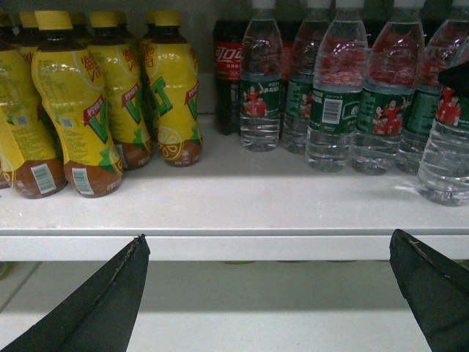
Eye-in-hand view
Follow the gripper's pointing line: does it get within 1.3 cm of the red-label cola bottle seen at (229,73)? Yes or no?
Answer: no
